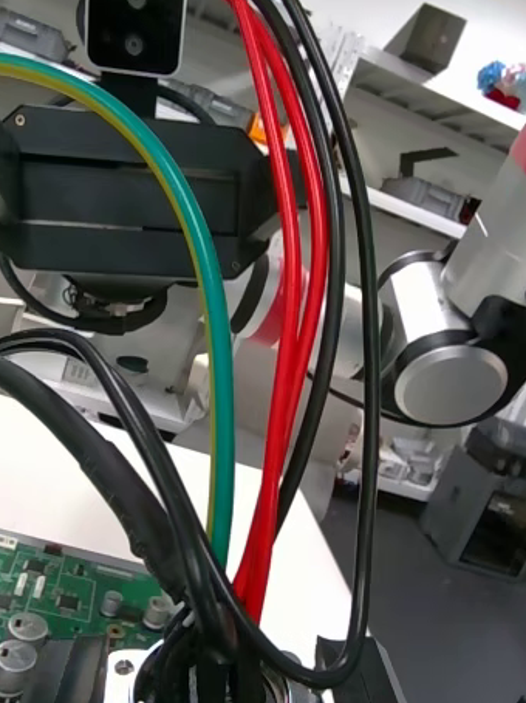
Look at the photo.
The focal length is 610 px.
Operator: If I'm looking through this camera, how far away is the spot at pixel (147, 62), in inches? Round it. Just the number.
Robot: 11
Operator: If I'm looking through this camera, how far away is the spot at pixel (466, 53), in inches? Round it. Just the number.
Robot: 116
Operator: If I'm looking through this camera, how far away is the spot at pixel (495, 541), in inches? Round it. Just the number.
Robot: 110
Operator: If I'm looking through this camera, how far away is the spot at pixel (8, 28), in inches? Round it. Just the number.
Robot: 87
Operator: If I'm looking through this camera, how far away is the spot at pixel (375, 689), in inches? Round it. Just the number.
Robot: 4
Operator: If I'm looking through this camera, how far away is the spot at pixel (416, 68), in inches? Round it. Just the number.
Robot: 100
